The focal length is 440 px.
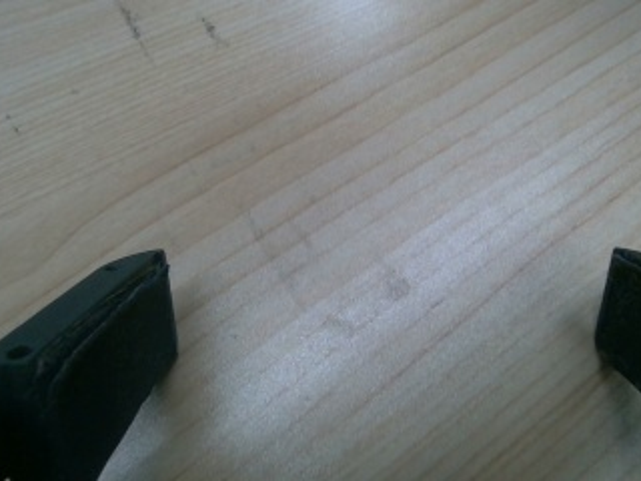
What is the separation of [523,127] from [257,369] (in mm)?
96

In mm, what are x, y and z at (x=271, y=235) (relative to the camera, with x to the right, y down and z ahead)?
(-12, -1, 109)

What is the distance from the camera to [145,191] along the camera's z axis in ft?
0.382

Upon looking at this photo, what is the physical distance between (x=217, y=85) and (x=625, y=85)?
0.122 metres

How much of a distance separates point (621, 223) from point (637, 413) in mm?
46

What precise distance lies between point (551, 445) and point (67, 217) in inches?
4.94

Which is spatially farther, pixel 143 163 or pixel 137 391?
pixel 143 163

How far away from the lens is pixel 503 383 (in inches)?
3.62

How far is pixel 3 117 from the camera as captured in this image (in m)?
0.129

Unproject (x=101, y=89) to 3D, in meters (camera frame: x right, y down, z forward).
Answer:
(-0.065, -0.045, 0.132)

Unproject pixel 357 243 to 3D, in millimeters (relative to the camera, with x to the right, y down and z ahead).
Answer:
(9, 1, 107)

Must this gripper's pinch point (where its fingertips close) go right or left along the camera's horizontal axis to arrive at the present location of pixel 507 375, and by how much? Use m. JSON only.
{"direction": "right", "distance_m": 0.026}

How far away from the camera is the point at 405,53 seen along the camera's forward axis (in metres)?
0.133

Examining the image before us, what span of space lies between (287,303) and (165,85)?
78 mm

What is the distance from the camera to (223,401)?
94 mm

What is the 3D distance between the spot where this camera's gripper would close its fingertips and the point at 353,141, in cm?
3.6

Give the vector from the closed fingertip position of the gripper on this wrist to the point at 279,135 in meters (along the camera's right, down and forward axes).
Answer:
(-0.026, -0.037, 0.009)

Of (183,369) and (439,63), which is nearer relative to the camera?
(183,369)

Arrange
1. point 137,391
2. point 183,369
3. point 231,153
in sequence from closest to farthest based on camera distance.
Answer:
point 137,391 → point 183,369 → point 231,153

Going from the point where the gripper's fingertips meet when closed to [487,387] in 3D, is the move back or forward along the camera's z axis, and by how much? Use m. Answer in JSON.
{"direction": "back", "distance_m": 0.021}

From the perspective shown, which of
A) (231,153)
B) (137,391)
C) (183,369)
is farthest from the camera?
(231,153)

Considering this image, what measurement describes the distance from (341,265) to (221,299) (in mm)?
29

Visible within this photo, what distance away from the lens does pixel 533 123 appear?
0.394 ft

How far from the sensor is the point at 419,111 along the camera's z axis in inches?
4.86

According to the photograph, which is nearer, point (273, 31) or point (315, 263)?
point (315, 263)

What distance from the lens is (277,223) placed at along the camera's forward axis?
0.363 ft

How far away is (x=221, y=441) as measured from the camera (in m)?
0.090
